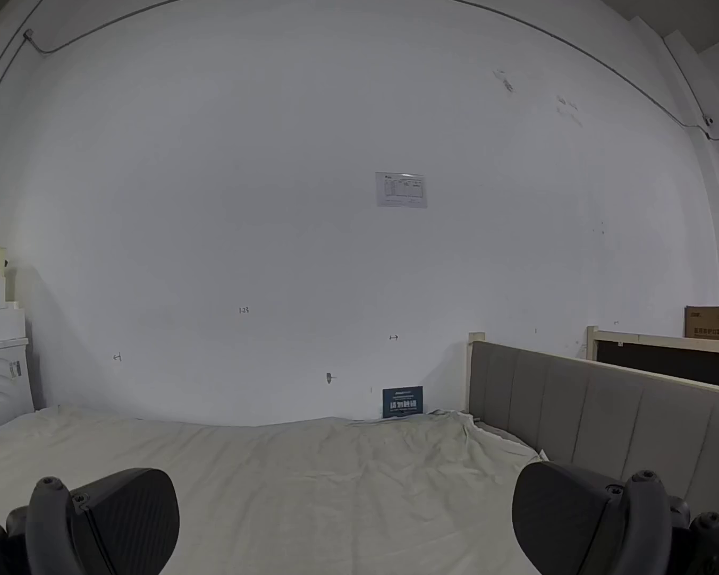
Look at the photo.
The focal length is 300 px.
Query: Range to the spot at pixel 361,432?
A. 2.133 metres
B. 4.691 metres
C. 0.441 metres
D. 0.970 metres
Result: D. 0.970 metres
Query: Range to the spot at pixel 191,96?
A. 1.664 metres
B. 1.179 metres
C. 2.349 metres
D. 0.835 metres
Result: B. 1.179 metres
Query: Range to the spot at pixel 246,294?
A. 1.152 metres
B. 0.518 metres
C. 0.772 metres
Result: A. 1.152 metres
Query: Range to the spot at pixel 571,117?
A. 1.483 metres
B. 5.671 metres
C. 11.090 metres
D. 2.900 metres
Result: A. 1.483 metres
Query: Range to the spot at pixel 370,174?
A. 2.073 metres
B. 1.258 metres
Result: B. 1.258 metres
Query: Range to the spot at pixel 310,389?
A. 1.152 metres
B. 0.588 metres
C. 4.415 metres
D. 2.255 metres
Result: A. 1.152 metres
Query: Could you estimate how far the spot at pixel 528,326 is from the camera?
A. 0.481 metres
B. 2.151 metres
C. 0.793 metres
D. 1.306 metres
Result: D. 1.306 metres
